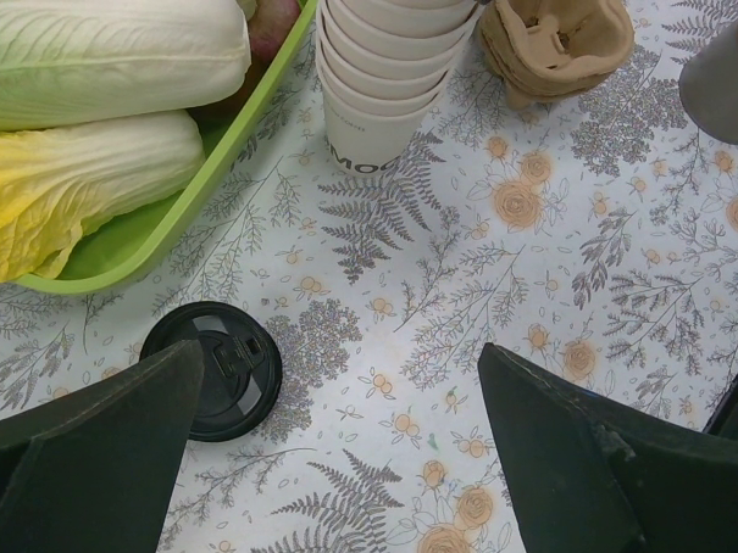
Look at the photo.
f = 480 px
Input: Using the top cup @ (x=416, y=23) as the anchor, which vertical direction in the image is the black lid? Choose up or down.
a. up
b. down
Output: b
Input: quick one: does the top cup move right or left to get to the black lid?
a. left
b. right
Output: a
